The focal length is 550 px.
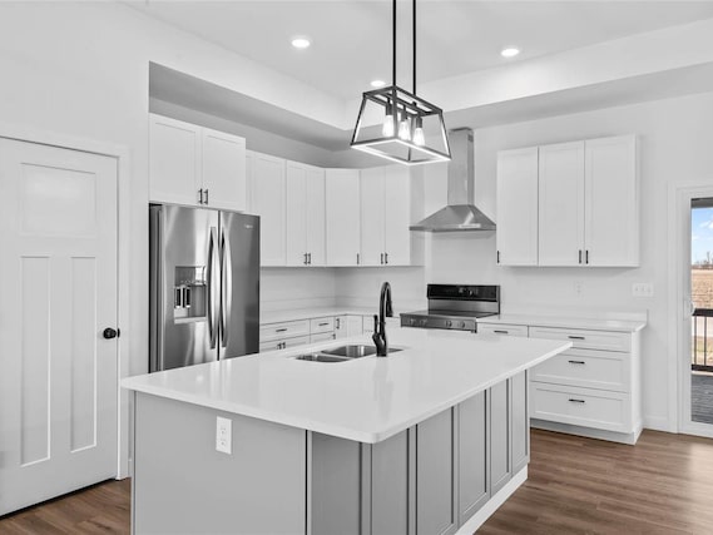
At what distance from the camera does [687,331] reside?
4405 millimetres

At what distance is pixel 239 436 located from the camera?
1882 mm

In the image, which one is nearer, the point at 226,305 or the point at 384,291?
the point at 384,291

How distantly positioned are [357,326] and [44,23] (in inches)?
140

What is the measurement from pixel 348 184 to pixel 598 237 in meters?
2.46

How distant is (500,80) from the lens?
14.7ft

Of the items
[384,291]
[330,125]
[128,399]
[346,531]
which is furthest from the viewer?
[330,125]

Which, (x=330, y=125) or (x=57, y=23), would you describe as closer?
(x=57, y=23)

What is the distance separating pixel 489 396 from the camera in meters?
2.83

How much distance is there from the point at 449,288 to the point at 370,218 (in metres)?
1.08

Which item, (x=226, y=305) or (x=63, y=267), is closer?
(x=63, y=267)

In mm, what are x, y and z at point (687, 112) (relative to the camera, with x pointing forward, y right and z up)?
(4377, 2613, 1229)

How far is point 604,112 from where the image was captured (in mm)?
4703

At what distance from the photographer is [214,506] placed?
1967 millimetres

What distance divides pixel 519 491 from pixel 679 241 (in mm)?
2517

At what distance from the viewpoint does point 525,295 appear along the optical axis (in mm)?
5098

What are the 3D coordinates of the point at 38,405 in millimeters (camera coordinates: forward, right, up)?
(2980, -1754, -759)

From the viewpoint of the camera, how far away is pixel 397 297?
591cm

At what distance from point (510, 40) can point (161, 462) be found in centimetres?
353

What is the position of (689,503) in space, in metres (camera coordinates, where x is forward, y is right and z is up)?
(3.12, 1.87, -1.33)

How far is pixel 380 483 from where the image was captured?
205 centimetres

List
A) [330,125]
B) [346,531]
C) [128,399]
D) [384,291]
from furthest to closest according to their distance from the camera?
1. [330,125]
2. [128,399]
3. [384,291]
4. [346,531]

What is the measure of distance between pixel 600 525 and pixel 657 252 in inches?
98.5
